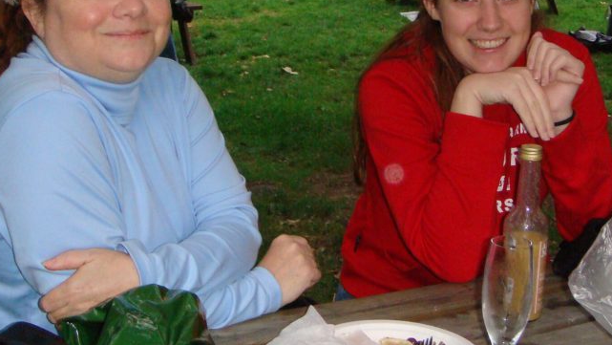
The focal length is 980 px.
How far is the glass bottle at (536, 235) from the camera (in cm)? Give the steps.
Endpoints: (529, 142), (529, 321)
Actual span ~ 33.7 cm
Span in the image = 321 - 142 = 179 px
Distance = focal length * actual span / span in the image = 980 * 33.7 / 179 = 184.5 cm
